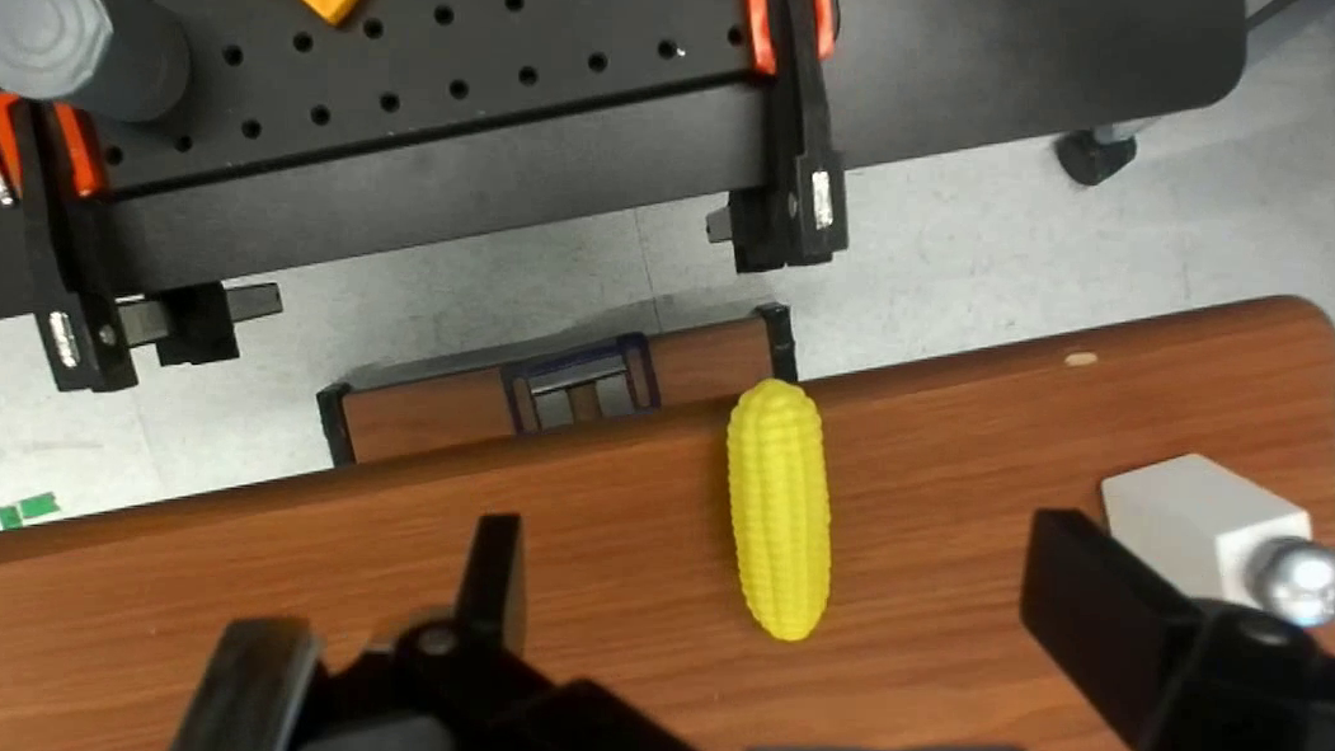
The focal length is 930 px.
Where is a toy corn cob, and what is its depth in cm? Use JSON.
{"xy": [781, 515], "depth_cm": 31.1}
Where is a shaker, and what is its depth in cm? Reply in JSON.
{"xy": [1198, 520], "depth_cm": 29.4}
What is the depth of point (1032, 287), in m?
1.08
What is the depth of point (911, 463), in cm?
33.6
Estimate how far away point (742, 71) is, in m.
0.34
